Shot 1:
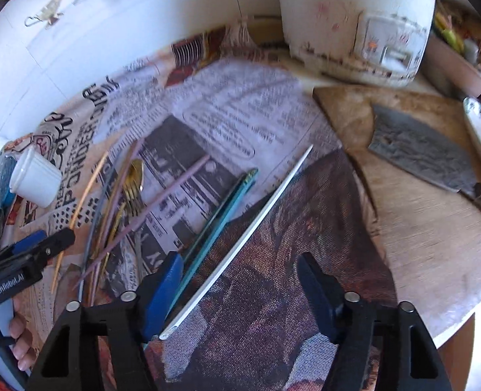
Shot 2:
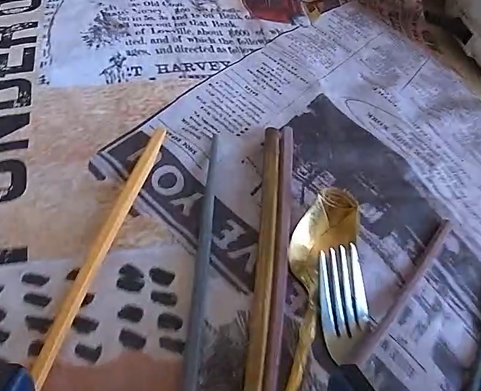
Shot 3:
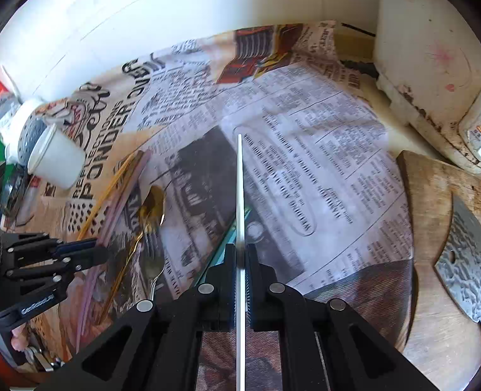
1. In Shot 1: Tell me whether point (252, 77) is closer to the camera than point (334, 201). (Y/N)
N
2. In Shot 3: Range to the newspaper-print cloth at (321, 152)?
6.7in
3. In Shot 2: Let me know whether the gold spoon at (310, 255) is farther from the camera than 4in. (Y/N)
Y
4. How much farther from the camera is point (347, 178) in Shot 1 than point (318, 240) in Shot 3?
0.8in
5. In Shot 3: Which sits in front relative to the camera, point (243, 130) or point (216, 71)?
point (243, 130)
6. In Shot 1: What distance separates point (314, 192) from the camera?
7.1in
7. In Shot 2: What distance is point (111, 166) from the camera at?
7.7in
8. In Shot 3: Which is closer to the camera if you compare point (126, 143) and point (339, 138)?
point (339, 138)
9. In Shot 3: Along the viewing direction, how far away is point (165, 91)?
10.7in
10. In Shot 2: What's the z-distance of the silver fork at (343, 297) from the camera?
7.1in
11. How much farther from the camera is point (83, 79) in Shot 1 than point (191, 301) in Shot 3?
9.3in
